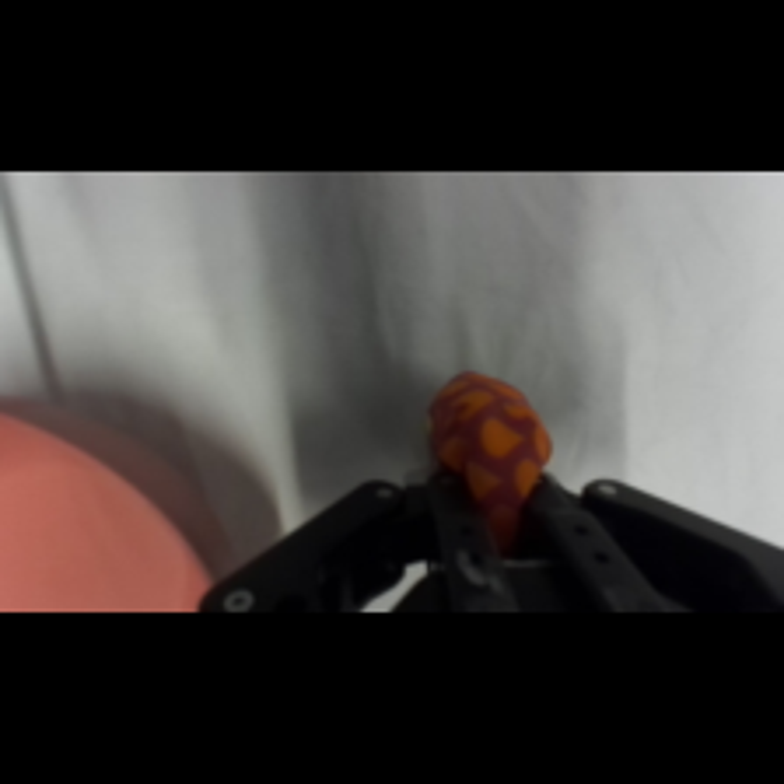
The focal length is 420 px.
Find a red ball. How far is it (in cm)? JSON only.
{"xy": [491, 446], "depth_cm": 11.5}
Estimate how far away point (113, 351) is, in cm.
15.7
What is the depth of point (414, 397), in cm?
16.5
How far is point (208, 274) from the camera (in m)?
0.155
